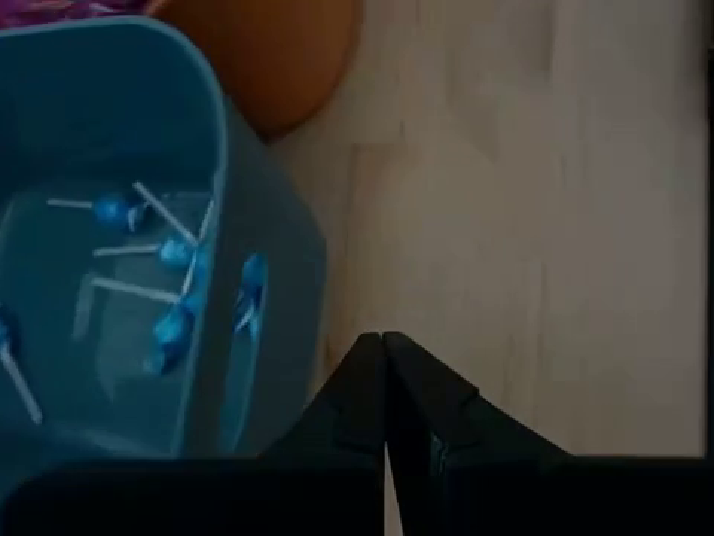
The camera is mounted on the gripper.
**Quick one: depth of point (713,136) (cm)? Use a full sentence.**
Seen from the camera, point (713,136) lies at a depth of 19.5 centimeters.

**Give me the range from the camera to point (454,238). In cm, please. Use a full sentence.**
Point (454,238) sits 22.1 centimeters from the camera.

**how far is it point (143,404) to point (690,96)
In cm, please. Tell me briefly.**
Straight-line distance, point (143,404) to point (690,96): 29.5 centimeters.

